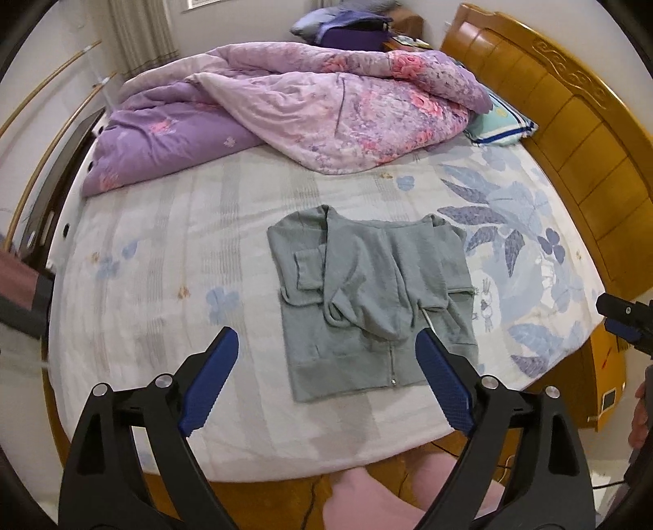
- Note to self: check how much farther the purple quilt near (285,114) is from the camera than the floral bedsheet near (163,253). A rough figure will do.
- Roughly 9 cm.
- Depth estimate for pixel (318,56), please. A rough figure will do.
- Roughly 71 cm.
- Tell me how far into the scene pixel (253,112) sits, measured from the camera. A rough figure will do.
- Roughly 63 cm.
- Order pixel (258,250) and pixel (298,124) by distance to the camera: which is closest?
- Pixel (258,250).
